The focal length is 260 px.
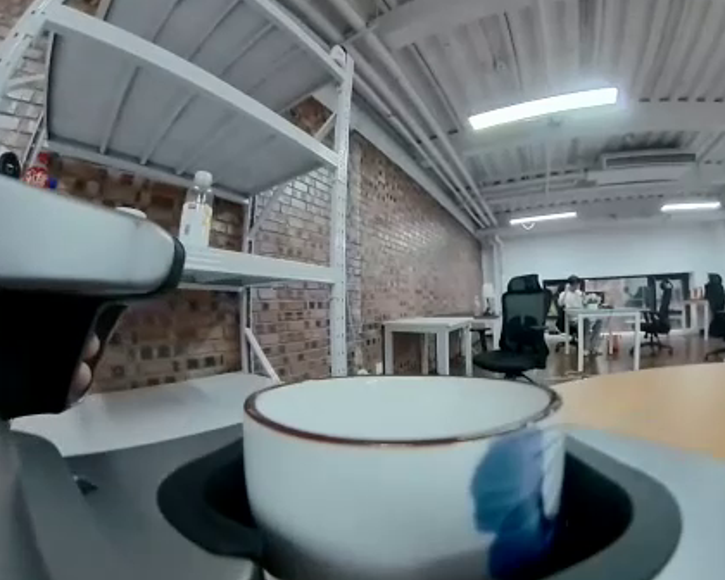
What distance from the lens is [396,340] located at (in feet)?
7.177

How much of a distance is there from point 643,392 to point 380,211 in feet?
6.864

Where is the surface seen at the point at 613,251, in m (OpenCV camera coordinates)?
(3.997, -0.652, 2.993)

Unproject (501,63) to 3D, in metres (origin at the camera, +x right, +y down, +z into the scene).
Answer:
(1.046, -1.879, 1.519)

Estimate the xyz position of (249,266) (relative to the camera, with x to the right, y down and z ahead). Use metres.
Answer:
(-0.273, -0.055, 0.619)

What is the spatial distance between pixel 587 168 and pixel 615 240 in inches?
58.02

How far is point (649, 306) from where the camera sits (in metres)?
2.655

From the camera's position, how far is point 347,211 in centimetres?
181.4

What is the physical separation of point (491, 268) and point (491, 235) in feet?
1.989

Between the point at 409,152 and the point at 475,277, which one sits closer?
the point at 409,152

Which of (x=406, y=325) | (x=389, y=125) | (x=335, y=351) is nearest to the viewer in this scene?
(x=335, y=351)

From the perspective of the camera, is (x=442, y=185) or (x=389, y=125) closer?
(x=389, y=125)

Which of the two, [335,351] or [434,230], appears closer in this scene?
[335,351]

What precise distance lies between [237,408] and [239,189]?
35.20 inches

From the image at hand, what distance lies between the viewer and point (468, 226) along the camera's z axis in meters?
4.113

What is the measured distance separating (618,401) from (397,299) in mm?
2048

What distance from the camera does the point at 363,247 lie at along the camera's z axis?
76.28 inches

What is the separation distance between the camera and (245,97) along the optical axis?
57.3cm

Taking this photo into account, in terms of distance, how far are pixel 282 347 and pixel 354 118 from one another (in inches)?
69.80

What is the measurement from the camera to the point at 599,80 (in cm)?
132.0

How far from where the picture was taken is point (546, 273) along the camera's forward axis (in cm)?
367.6

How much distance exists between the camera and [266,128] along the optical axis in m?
0.654

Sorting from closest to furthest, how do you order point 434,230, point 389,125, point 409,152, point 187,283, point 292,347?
point 187,283 < point 292,347 < point 389,125 < point 409,152 < point 434,230
